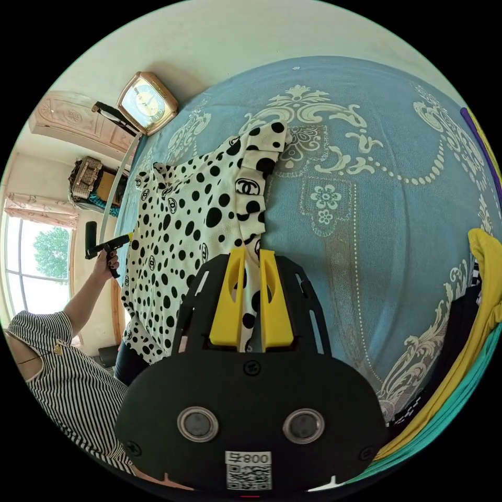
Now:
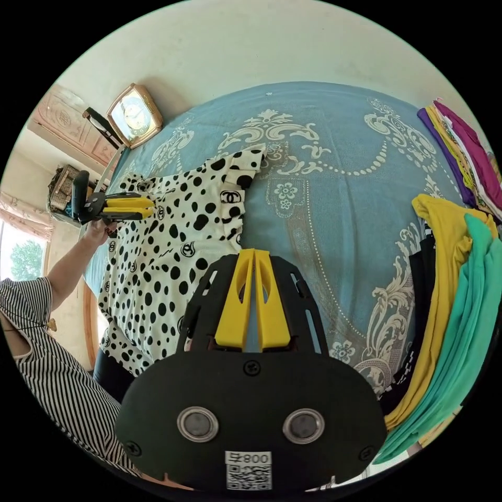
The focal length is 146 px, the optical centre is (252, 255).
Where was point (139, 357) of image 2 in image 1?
[159, 352]
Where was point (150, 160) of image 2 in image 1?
[166, 148]
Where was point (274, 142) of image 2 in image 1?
[309, 126]
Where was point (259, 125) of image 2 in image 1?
[288, 104]
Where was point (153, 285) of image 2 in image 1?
[171, 289]
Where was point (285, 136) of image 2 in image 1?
[322, 119]
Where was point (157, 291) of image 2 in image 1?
[174, 296]
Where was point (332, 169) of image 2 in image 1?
[386, 171]
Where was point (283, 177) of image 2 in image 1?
[322, 176]
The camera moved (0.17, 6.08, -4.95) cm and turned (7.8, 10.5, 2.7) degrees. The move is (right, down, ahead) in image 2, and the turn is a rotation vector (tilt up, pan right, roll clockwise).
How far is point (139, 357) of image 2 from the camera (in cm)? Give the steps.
Match in image 1: (159, 352)
Lens distortion: too large to triangulate
Estimated depth ≈ 28.3 cm
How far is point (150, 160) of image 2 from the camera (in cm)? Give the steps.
Match in image 1: (166, 148)
Lens distortion: too large to triangulate
Estimated depth ≈ 50.3 cm
